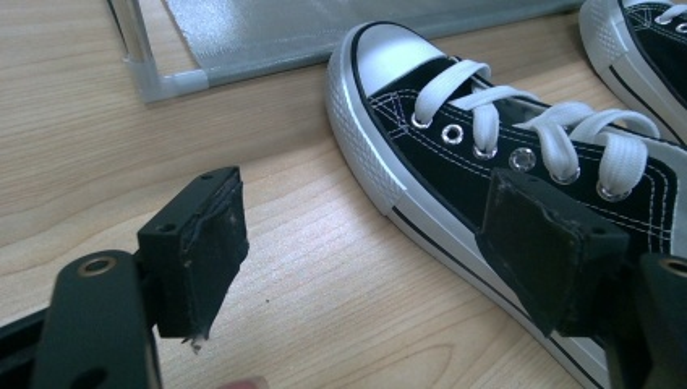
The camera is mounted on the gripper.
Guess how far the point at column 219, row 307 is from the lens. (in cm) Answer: 8.6 centimeters
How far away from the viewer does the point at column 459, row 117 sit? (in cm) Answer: 16.0 centimeters
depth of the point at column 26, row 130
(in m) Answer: 0.167 meters
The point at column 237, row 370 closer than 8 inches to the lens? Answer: yes
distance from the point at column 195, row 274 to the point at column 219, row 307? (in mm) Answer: 16 millimeters
